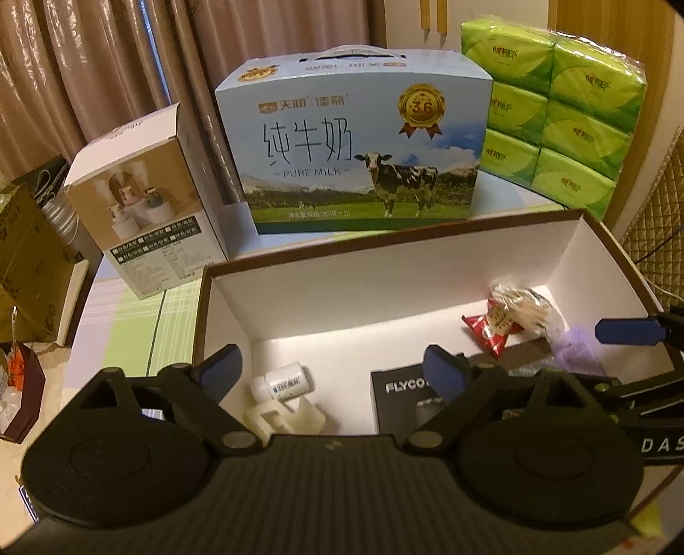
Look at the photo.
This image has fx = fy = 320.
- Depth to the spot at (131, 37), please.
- 71.7 cm.
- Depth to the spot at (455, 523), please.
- 3.6 cm.
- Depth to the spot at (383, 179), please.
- 33.5 cm.
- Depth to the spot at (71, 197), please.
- 22.7 cm.
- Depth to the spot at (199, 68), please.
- 88.7 cm.
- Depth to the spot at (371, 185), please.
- 34.2 cm.
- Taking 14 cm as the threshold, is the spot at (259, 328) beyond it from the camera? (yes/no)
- Yes.
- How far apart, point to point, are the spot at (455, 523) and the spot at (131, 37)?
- 132.2 cm.
